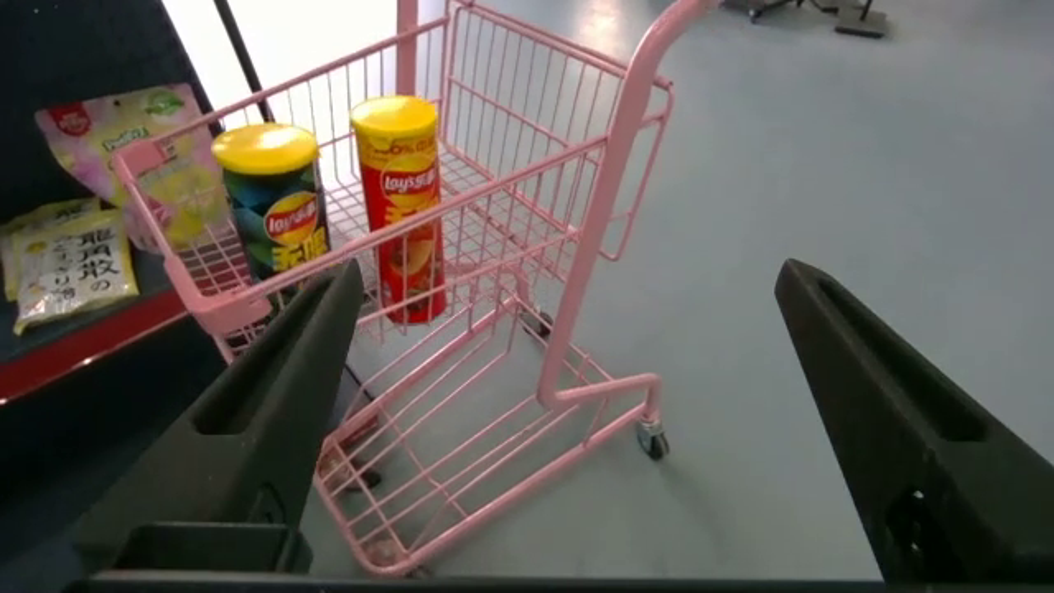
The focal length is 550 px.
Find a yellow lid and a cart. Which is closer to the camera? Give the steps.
Yellow lid: at (265, 149), depth ≈ 36.6 cm
Cart: at (496, 402), depth ≈ 105.2 cm
Comparison: 36.6 < 105.2
Closer: yellow lid
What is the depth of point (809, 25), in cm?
231.9
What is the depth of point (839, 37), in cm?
224.3
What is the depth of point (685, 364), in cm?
114.9
